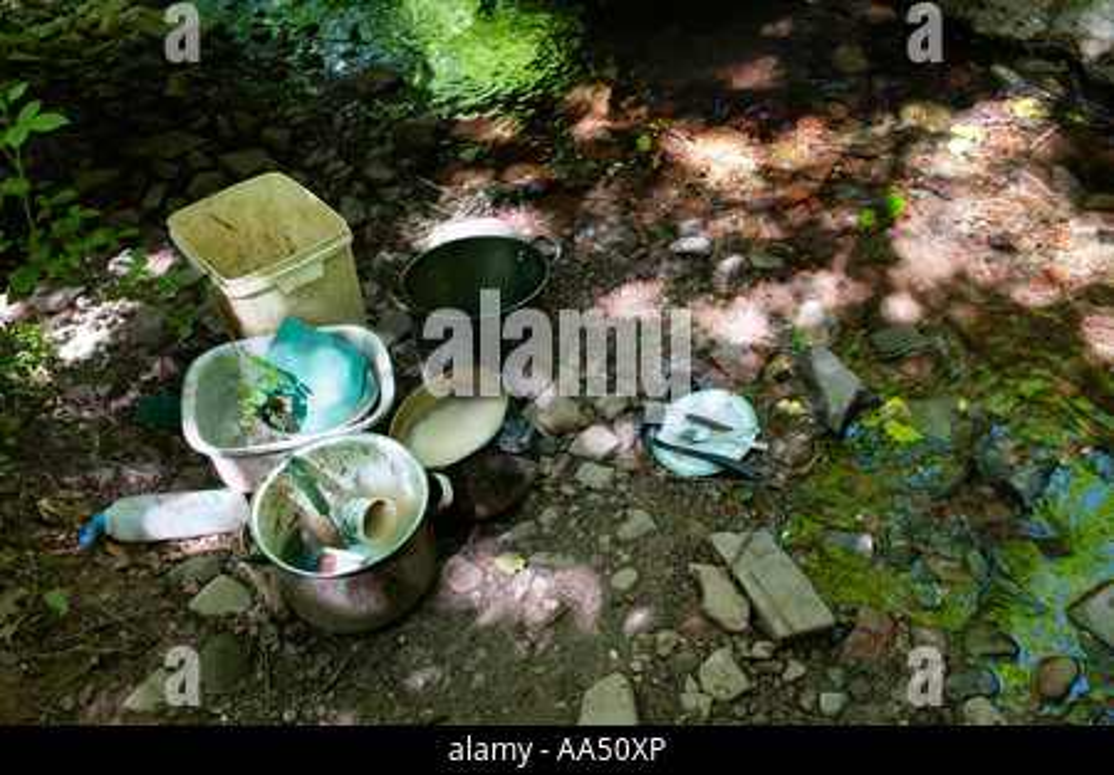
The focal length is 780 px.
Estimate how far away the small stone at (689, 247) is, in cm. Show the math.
Opposite edges: (668, 246), (711, 246)
Actual span ≈ 20.8 cm
Span in pixels = 711 - 668 = 43 px
Depth = focal length * actual span / span in pixels = 780 * 20.8 / 43 = 377.3 cm
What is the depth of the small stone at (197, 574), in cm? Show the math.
Opposite edges: (169, 585), (219, 559)
Actual span ≈ 20.0 cm
Span in pixels = sqrt((219 - 169)^2 + (585 - 559)^2) = 56 px
Depth = focal length * actual span / span in pixels = 780 * 20.0 / 56 = 278.6 cm
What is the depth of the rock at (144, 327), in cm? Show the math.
Opposite edges: (144, 305), (144, 343)
Actual span ≈ 17.6 cm
Span in pixels = 343 - 305 = 38 px
Depth = focal length * actual span / span in pixels = 780 * 17.6 / 38 = 361.3 cm
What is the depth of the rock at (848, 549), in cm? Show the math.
Opposite edges: (823, 545), (875, 549)
Actual span ≈ 17.5 cm
Span in pixels = sqrt((875 - 823)^2 + (549 - 545)^2) = 52 px
Depth = focal length * actual span / span in pixels = 780 * 17.5 / 52 = 262.5 cm
